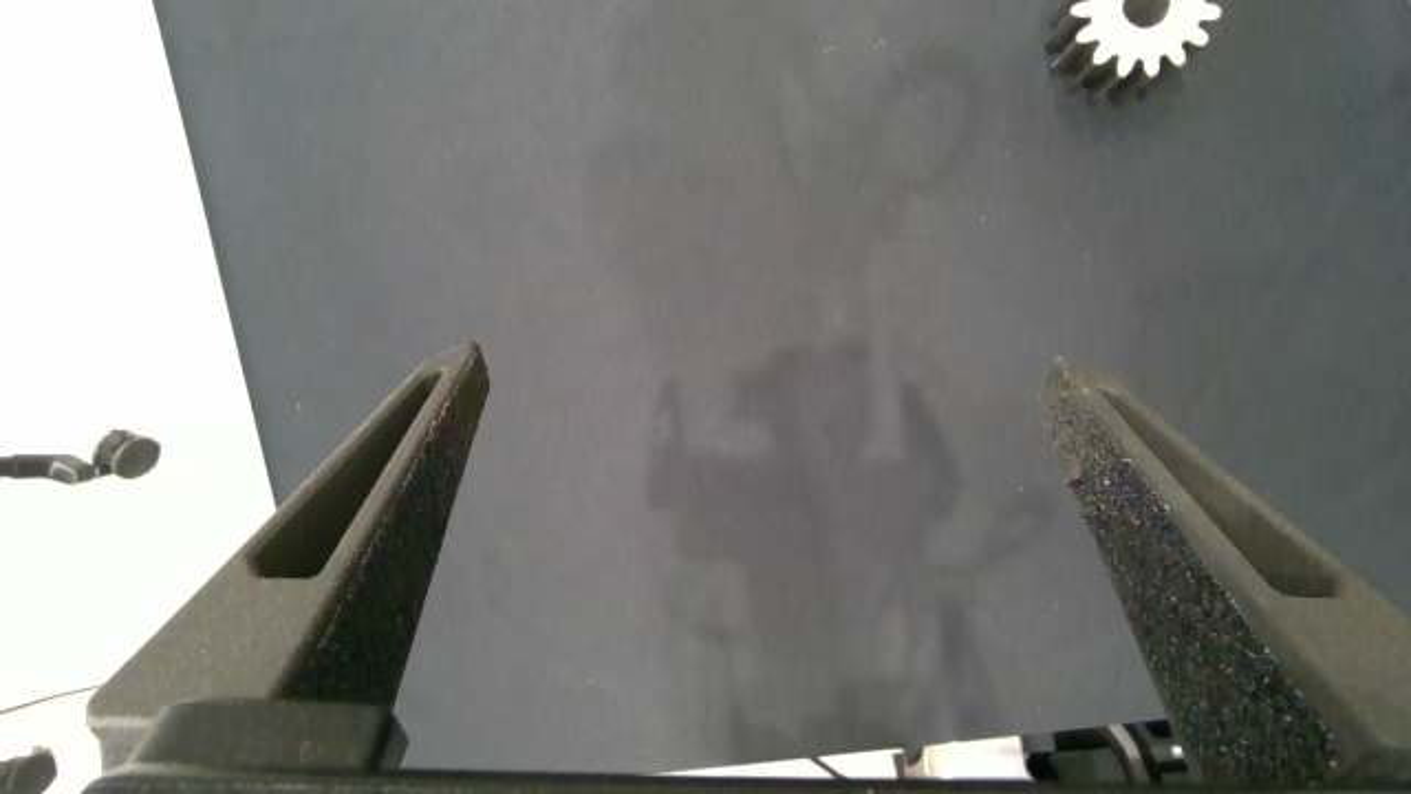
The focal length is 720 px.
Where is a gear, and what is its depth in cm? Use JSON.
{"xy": [1114, 34], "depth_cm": 25.7}
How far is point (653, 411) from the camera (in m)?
0.326
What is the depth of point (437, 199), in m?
0.329
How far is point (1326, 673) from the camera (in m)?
0.068
